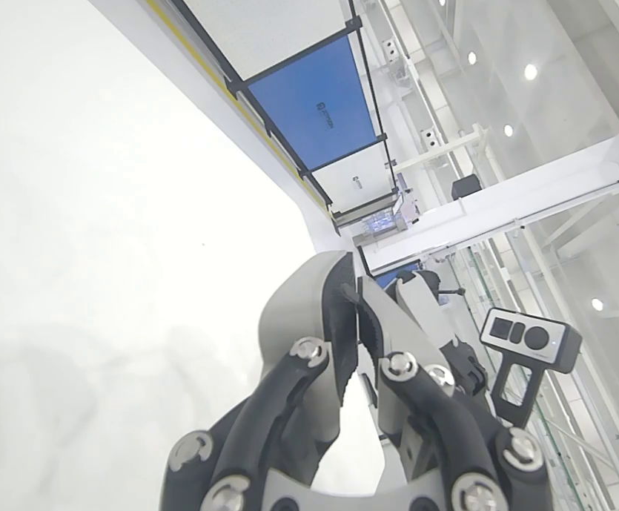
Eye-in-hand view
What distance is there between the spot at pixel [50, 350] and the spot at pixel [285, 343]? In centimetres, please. 15.0
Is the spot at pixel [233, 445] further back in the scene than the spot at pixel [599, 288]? no
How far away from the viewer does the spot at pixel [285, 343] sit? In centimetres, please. 10.4
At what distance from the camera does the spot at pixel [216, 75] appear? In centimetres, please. 209.4
